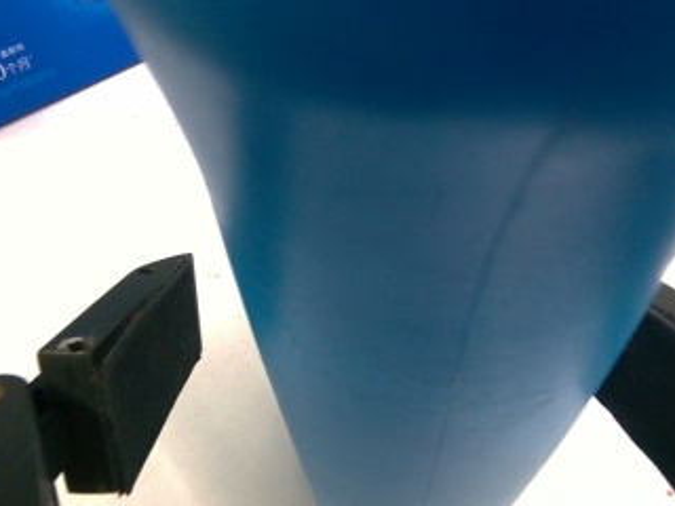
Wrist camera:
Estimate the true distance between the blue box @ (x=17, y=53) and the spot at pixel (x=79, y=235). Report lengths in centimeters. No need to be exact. 14cm
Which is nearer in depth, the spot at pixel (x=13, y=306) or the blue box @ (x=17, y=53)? The spot at pixel (x=13, y=306)
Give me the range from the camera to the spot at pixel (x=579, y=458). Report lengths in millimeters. 145mm
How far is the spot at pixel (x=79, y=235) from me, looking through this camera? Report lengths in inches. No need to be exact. 9in
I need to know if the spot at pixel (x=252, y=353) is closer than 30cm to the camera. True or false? True
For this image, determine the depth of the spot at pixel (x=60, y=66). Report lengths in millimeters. 292mm
